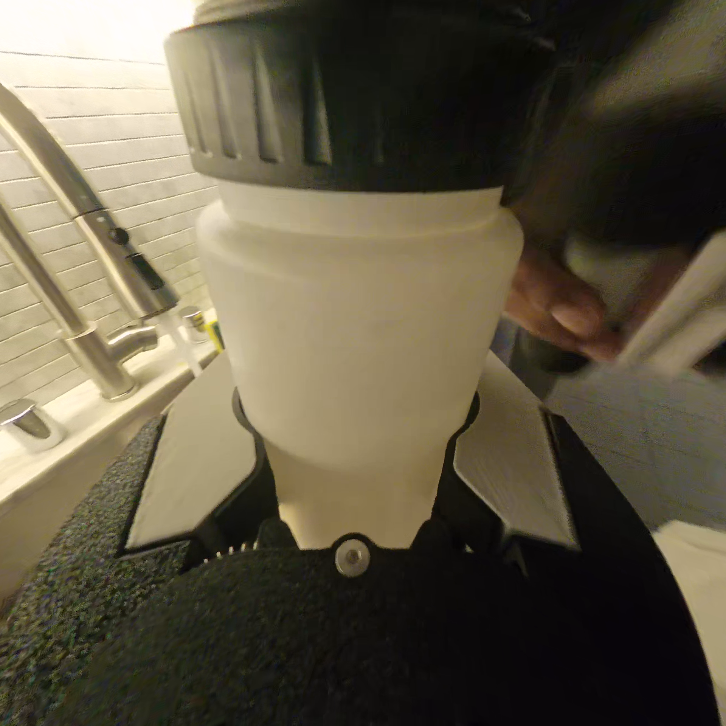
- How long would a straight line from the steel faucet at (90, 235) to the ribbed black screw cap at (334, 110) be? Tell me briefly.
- Roughly 0.294 meters in a straight line.
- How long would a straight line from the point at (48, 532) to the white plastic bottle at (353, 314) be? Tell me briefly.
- Roughly 0.617 meters in a straight line.
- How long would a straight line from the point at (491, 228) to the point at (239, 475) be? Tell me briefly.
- Roughly 0.072 meters in a straight line.
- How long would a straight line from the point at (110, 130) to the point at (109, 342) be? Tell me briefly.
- Roughly 0.302 meters in a straight line.
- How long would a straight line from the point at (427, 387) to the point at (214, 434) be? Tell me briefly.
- Roughly 0.057 meters in a straight line.
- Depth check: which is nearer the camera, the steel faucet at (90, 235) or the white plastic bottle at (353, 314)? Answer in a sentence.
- The white plastic bottle sits closer.
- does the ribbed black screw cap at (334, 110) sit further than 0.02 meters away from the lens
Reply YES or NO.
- YES
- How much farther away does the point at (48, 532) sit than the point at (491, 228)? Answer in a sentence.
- Depth difference is 0.368 meters.
